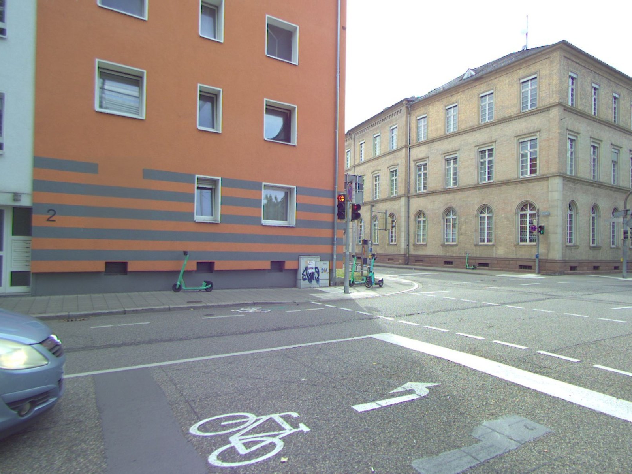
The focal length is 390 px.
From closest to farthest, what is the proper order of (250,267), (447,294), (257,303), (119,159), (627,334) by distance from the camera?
(627,334), (257,303), (119,159), (447,294), (250,267)

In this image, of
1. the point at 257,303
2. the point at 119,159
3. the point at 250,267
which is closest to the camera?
the point at 257,303

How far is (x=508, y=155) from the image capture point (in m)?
26.8

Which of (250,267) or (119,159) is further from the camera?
(250,267)

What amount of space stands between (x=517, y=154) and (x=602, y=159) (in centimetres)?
667

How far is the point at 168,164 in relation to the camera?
448 inches

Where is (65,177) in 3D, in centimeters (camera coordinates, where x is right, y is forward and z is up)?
(-652, 995, 148)

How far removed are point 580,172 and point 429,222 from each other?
10532 millimetres

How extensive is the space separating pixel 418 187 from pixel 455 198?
449cm

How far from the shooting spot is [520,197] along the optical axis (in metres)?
26.1

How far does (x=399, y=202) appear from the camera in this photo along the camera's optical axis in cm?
3472

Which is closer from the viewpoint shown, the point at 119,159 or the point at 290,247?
the point at 119,159

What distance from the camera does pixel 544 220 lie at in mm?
24696

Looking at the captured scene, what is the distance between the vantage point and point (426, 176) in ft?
107

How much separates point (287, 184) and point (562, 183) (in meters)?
19.9

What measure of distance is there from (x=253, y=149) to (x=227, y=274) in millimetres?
4060

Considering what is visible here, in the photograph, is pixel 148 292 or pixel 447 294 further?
pixel 447 294

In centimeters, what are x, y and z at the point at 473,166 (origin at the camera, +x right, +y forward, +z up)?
(1159, 2909, 499)

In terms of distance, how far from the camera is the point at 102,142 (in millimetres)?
10412

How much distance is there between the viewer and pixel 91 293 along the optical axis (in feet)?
31.8

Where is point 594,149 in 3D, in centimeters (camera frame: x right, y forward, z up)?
(1923, 2749, 581)

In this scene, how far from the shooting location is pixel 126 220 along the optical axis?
10.8 meters

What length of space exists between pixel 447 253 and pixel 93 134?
1034 inches
